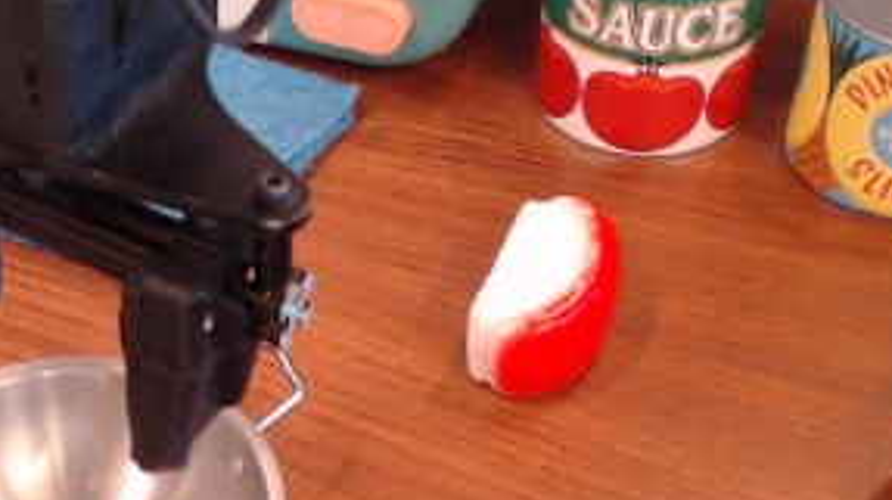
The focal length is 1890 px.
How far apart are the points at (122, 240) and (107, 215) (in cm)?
0.6
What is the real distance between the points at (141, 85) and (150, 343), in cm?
4.2
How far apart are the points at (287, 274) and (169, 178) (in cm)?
2.5
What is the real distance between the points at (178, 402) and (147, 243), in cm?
2.7
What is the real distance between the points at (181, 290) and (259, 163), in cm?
2.4
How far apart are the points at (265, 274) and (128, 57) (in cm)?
4.1
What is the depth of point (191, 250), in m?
0.30
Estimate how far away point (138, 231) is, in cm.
31.5
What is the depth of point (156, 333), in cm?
31.0
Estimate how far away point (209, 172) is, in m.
0.30
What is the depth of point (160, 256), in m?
0.30
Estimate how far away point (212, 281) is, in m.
0.30
